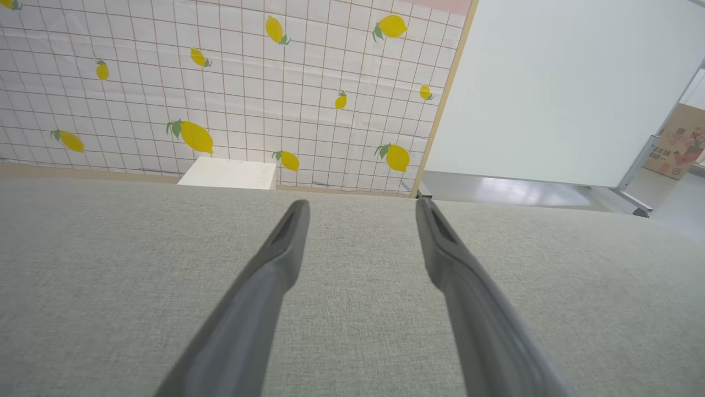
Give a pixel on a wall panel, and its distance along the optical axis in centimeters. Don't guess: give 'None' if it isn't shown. (220, 82), 67.5 cm
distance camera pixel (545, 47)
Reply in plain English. Looking through the camera, pixel (545, 47) is about 89.5 cm away.
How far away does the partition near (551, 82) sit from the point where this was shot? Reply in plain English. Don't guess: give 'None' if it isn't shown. From the lens, the partition near (551, 82) is about 96.3 cm away.
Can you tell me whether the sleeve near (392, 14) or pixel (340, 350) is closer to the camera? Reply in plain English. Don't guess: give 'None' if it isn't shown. None
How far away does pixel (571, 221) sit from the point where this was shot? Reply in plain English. The camera's distance to pixel (571, 221) comes out to 37.7 cm.
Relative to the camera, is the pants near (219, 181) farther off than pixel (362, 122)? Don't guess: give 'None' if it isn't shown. None
